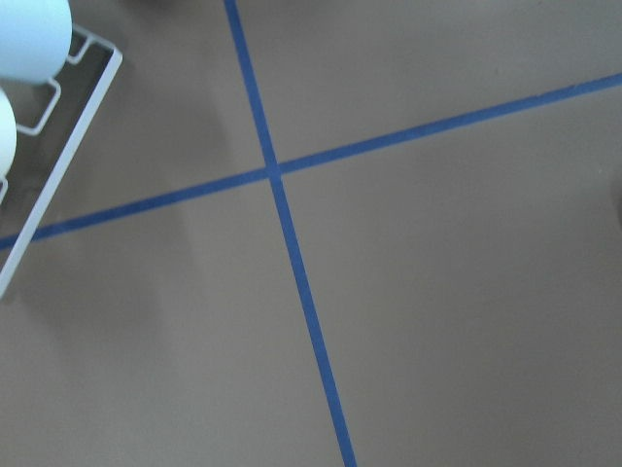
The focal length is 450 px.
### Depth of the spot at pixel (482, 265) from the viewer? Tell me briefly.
The distance between the lens and the spot at pixel (482, 265) is 37.5 cm.

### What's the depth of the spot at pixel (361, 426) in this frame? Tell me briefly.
Measured from the camera, the spot at pixel (361, 426) is 36.6 cm away.

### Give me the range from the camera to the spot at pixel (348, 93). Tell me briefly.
Measured from the camera, the spot at pixel (348, 93) is 38.2 cm away.

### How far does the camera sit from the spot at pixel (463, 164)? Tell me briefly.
Looking through the camera, the spot at pixel (463, 164) is about 38.0 cm away.

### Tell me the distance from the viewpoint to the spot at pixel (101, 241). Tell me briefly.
The distance between the lens and the spot at pixel (101, 241) is 37.2 cm.

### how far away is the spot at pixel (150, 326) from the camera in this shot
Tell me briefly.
The depth of the spot at pixel (150, 326) is 36.8 cm.

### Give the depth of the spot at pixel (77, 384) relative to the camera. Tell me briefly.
The spot at pixel (77, 384) is at a depth of 36.5 cm.

